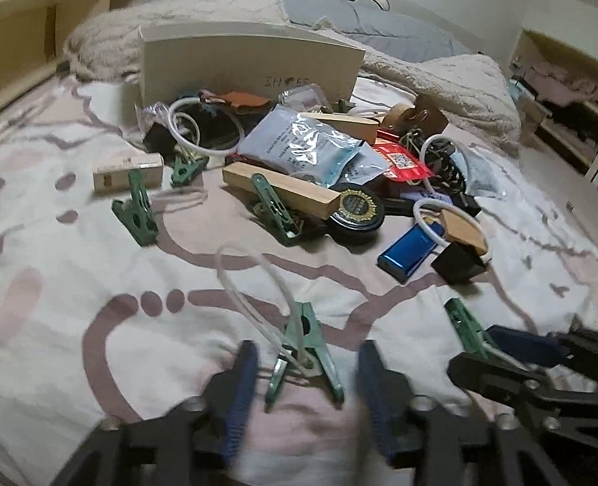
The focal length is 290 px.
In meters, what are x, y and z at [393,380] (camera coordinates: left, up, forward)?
(-0.033, -0.047, 0.089)

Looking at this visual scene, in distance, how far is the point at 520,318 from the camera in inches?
6.63

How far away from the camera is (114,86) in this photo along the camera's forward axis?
38.2 centimetres

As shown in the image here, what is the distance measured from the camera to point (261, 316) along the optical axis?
13.6cm

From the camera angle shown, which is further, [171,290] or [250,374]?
[171,290]

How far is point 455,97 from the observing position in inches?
21.83

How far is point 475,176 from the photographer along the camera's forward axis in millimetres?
319

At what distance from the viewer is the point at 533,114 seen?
2.421 feet

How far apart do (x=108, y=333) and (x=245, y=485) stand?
87 millimetres

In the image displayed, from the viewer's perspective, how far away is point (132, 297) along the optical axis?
5.03 inches

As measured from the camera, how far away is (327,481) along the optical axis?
0.281 ft

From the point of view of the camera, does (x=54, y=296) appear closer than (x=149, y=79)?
Yes

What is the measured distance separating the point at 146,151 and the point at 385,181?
227 millimetres

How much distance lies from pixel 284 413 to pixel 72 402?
0.088 meters

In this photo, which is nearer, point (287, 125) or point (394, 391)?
point (394, 391)

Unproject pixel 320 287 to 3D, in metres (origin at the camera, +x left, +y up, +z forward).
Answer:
(-0.012, -0.024, 0.158)

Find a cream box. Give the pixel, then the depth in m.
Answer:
(252, 62), 0.304 m

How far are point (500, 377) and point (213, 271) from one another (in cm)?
15.7
